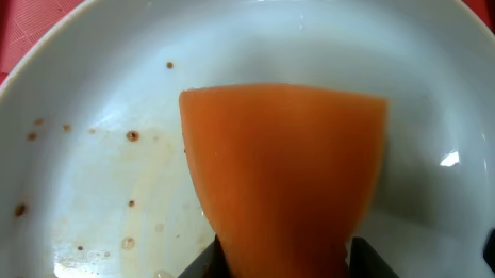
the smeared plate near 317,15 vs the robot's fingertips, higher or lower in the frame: higher
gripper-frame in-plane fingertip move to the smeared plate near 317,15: 0.9 cm right; 5.8 cm up
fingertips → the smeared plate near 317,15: 7.5 cm
